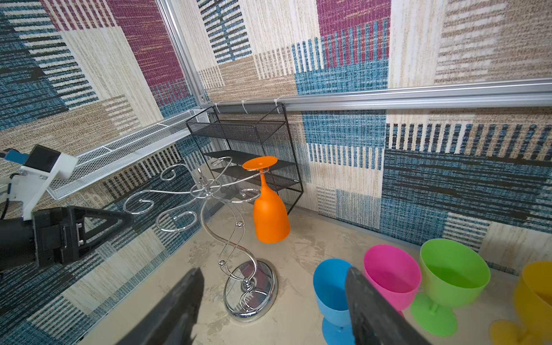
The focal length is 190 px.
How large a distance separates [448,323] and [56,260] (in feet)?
2.13

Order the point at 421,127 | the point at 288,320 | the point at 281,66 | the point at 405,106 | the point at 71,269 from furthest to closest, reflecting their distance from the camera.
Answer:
the point at 71,269, the point at 281,66, the point at 288,320, the point at 421,127, the point at 405,106

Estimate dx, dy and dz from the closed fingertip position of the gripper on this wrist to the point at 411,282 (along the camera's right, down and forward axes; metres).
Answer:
(0.234, 0.126, 0.231)

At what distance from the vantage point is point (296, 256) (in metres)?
0.57

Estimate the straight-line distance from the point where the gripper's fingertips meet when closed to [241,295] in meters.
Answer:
0.48

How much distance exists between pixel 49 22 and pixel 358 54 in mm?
710

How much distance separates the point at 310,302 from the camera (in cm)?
46.5

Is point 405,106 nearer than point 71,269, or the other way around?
point 405,106

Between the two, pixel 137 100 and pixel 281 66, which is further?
pixel 137 100

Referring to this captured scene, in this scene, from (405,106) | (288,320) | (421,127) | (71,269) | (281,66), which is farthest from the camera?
(71,269)

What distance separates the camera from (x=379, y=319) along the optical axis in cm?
6.7

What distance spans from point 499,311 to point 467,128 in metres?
0.34

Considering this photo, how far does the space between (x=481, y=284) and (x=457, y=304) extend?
46 mm

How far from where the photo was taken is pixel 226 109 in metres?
0.67

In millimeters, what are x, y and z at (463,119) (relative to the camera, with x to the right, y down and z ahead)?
(356, -88, 361)

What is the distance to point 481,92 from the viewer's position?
0.29 metres

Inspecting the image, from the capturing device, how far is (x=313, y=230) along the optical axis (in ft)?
2.09

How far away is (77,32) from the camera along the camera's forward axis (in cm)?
49.3

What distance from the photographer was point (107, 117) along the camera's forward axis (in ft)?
1.85

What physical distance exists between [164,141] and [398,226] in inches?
29.63

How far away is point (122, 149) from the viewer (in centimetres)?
57.5

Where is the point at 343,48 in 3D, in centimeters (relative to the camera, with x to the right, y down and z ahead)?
(14.8, -24.1, 40.9)

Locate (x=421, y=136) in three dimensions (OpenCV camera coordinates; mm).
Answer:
(319, -67, 416)

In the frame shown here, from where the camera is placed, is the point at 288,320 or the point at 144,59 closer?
the point at 288,320

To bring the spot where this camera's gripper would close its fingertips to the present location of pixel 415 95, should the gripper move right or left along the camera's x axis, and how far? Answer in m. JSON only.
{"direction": "right", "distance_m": 0.249}

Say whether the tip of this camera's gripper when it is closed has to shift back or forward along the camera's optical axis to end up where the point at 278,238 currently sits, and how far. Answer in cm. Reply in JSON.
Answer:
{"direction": "forward", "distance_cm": 33.6}

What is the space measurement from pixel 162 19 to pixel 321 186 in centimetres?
73.6
